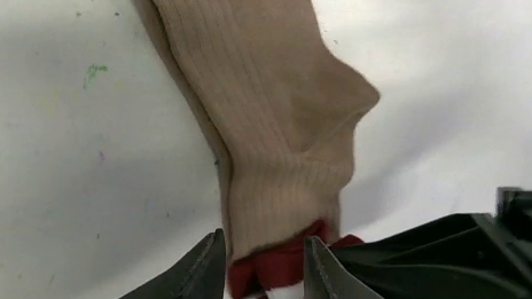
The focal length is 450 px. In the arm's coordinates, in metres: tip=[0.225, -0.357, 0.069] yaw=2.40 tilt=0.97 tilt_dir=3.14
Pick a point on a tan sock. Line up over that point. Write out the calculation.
Tan sock: at (279, 107)
Where the gripper would land: (169, 206)
Offset right in the image: about 0.055 m
Offset up in the image: about 0.037 m
Image right, in the arm's axes = (cos(yaw), sin(yaw)) = (cos(2.40), sin(2.40)) = (-0.737, 0.675)
Image up, in the arm's axes = (-sin(yaw), cos(yaw)) = (-0.675, -0.737)
Move = offset right * image right + offset up * image up = 0.055 * (-0.737, 0.675) + 0.037 * (-0.675, -0.737) = (-0.066, 0.010) m
New position = tip + move = (0.225, -0.357) + (-0.066, 0.010) = (0.159, -0.347) m
Distance to move = sqrt((-0.066)^2 + 0.010^2) = 0.067 m
Already lined up (within 0.02 m)? 0.067 >= 0.02, so no
